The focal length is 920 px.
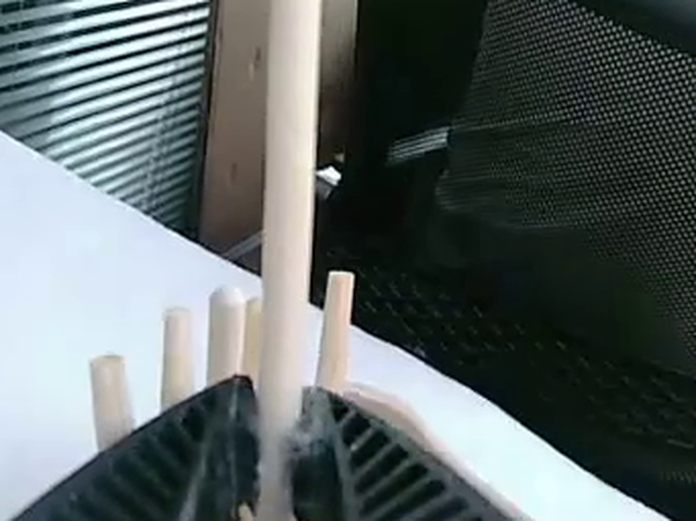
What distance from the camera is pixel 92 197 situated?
505 millimetres

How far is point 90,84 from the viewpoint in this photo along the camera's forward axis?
1101mm

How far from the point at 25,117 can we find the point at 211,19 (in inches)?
10.87

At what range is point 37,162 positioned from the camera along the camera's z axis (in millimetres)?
518

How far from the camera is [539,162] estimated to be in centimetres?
63.7

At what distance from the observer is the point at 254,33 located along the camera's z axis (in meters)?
1.198

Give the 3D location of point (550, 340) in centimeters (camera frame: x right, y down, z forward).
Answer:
(15.0, 5.9, 69.1)

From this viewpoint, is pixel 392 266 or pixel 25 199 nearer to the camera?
pixel 25 199

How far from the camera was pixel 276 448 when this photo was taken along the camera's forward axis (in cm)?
14.0

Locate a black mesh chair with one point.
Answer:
(621,235)

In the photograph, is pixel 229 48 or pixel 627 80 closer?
pixel 627 80

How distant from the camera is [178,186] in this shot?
52.18 inches

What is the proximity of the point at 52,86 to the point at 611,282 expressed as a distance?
69.4cm

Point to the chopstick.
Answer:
(294, 133)

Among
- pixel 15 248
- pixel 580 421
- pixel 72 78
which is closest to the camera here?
pixel 15 248

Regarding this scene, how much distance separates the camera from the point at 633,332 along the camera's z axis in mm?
662

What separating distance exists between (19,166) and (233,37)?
0.712 m

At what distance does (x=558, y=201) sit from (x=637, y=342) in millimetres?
119

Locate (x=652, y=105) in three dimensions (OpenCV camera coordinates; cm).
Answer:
(18.0, -9.2, 55.2)
